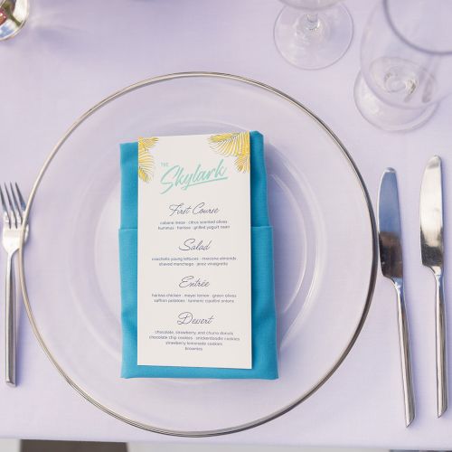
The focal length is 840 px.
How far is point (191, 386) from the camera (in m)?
0.77
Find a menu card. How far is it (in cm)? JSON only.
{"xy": [193, 251], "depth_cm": 76.5}
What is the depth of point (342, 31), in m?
0.81
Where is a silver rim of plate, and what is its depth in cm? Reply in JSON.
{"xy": [369, 288], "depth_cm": 74.7}
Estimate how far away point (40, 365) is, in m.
0.80
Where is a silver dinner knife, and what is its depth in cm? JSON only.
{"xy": [435, 263], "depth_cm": 76.3}
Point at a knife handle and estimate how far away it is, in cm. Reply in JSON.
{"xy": [404, 353], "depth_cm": 74.9}
